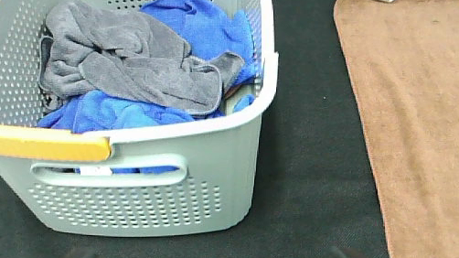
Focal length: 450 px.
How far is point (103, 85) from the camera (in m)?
0.507
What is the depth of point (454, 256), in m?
0.443
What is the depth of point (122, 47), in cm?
52.6
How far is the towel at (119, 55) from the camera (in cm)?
51.2
